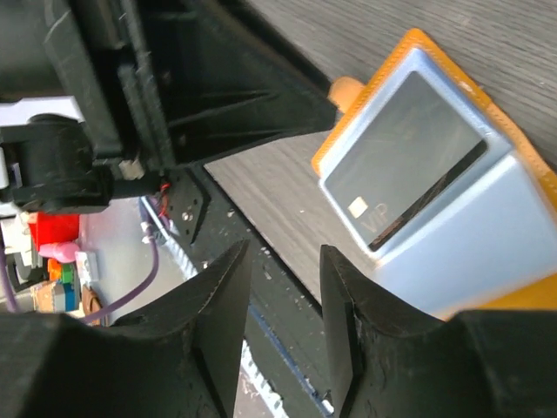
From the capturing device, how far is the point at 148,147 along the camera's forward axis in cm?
15.4

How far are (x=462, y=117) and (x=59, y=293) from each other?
0.923 m

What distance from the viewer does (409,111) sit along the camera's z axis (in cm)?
18.7

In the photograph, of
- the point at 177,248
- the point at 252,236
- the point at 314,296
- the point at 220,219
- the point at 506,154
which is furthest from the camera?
the point at 177,248

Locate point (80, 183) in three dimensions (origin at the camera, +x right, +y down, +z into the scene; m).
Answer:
(-0.178, -0.023, 0.342)

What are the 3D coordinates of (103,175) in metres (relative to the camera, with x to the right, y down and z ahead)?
(-0.171, -0.033, 0.372)

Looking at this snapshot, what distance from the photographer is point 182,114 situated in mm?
151

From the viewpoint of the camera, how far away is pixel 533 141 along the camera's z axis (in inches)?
6.26

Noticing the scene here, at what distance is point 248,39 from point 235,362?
0.369ft

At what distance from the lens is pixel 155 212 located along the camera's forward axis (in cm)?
47.4

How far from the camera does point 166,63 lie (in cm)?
14.0

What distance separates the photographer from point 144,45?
0.123 m

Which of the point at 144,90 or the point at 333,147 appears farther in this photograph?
the point at 333,147

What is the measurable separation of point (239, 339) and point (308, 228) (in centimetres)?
16.2

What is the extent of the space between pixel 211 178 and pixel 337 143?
17.3cm

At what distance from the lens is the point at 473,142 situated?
0.165 meters

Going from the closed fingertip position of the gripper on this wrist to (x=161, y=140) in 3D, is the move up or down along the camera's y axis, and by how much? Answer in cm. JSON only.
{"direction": "up", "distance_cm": 4.5}

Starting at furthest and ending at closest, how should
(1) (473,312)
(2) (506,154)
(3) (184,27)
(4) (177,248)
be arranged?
1. (4) (177,248)
2. (2) (506,154)
3. (3) (184,27)
4. (1) (473,312)

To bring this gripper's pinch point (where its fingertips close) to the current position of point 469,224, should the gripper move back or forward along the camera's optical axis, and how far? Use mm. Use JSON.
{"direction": "forward", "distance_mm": 22}

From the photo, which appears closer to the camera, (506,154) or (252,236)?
(506,154)

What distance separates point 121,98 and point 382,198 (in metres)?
0.136

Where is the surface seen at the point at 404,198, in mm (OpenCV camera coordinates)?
(66, -6, 194)

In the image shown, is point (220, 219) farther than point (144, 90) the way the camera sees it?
Yes

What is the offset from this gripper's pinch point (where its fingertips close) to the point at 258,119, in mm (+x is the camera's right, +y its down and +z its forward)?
(-10, -58, 20)

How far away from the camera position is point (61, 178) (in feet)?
1.095

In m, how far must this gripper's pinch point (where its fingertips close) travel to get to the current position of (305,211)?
0.126

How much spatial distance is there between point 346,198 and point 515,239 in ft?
0.302
